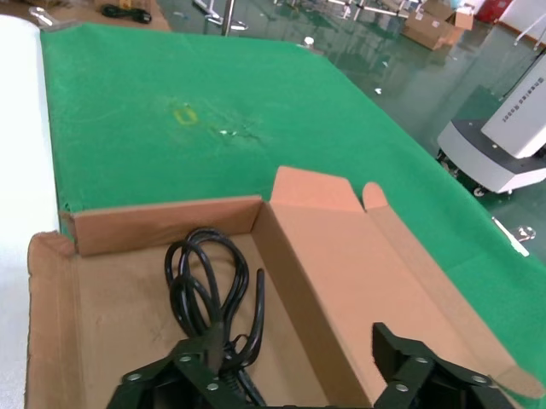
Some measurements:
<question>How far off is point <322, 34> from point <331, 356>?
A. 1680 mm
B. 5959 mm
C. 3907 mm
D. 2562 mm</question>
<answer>C.</answer>
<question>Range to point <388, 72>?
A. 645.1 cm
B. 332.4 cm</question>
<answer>B.</answer>
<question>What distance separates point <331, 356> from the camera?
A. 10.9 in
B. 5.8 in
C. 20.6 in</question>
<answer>A.</answer>
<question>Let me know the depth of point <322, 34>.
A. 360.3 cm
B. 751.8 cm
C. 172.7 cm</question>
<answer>A.</answer>
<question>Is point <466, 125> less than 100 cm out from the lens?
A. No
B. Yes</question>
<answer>A.</answer>
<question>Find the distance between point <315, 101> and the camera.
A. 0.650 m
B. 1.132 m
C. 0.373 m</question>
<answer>A.</answer>
